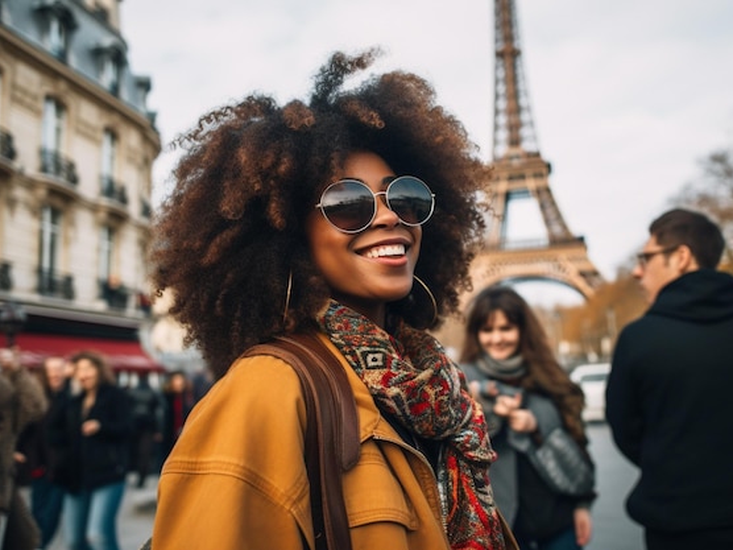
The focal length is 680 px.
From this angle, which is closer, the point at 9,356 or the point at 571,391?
the point at 571,391

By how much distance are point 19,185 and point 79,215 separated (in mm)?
2693

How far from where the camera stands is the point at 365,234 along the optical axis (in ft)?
5.64

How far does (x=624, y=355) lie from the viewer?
264cm

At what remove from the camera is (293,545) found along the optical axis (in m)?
1.25

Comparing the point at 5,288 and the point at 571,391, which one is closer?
the point at 571,391

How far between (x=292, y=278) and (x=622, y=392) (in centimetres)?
155

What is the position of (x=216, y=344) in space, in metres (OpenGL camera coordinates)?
(-0.40, -0.19, -1.82)

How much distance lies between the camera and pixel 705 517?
7.52 feet

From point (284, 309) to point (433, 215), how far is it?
71cm

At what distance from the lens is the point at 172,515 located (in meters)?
1.26

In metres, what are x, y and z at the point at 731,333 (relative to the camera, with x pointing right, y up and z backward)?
(1.34, -0.21, -2.48)

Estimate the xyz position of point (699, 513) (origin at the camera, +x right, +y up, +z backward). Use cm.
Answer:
(114, -81, -231)

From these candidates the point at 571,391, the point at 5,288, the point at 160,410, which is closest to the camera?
the point at 571,391

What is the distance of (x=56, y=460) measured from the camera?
5.29 meters

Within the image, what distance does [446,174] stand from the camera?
7.13 ft

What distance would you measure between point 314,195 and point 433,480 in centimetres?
78

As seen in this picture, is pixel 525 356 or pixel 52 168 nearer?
pixel 525 356

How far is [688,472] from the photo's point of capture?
2367mm

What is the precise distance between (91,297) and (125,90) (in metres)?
8.07

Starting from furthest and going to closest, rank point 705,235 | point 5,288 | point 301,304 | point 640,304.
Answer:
point 640,304, point 5,288, point 705,235, point 301,304

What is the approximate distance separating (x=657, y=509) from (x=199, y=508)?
1.83 m

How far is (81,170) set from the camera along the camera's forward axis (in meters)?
21.4
